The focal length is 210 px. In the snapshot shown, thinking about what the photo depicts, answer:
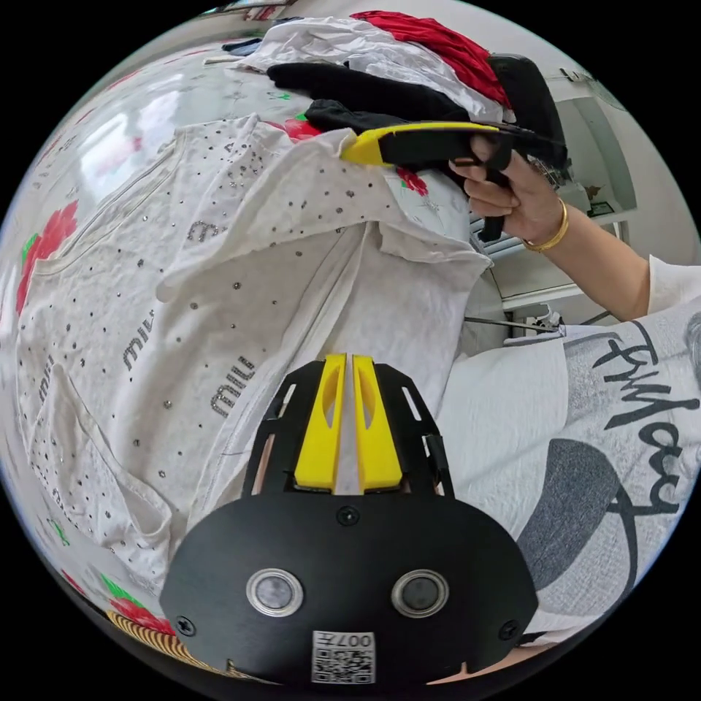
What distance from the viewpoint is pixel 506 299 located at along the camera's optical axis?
6.405 ft

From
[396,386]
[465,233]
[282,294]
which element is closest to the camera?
[396,386]

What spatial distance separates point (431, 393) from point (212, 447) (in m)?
0.21

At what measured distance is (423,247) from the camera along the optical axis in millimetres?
203

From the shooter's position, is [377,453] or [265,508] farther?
[377,453]

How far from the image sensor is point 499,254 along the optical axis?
1636 mm

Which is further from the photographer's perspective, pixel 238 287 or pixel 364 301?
pixel 364 301

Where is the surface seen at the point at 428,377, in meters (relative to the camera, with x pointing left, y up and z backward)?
(-0.081, -0.022, -0.207)

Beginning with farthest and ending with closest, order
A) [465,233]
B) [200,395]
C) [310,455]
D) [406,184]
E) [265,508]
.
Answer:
1. [465,233]
2. [406,184]
3. [200,395]
4. [310,455]
5. [265,508]

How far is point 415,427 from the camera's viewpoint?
0.08m

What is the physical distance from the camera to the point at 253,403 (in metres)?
0.14

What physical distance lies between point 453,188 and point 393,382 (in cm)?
49.8

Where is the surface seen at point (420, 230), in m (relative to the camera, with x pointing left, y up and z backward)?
(-0.072, 0.131, -0.184)

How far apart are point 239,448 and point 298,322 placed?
0.350 ft

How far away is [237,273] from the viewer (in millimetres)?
134

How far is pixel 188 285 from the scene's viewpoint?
11.0 cm

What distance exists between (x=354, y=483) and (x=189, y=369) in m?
0.16

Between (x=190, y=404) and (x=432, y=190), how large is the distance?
455mm

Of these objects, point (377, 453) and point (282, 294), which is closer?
point (377, 453)

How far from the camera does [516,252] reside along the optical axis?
59.21 inches

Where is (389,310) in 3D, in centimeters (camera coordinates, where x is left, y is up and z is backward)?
(-3.7, 4.5, -19.7)

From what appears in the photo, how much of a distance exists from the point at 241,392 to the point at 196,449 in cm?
5.6

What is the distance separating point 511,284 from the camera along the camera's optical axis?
5.936ft
